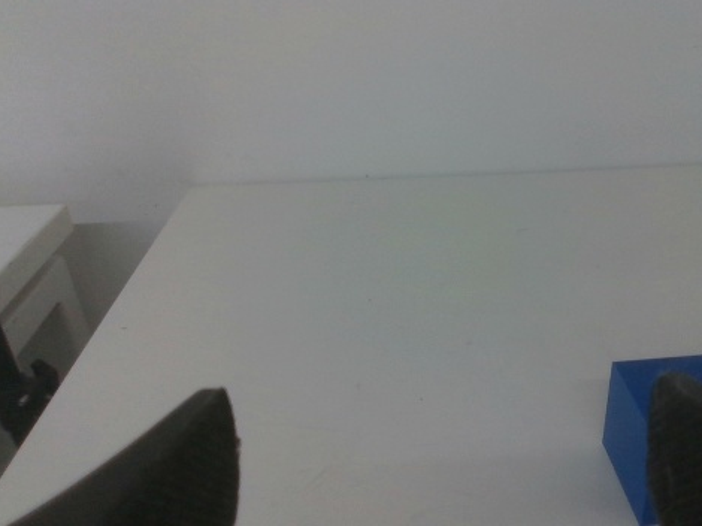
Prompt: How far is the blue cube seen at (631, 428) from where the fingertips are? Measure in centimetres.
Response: 20.1

